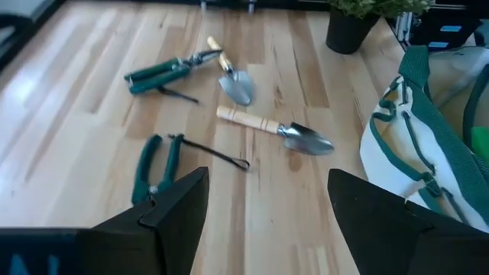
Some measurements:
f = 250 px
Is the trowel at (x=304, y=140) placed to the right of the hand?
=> Yes
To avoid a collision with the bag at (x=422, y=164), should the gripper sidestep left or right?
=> left
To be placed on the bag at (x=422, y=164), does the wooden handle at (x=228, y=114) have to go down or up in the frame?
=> down
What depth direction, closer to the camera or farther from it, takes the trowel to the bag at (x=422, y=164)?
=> closer
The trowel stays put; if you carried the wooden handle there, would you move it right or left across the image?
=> right
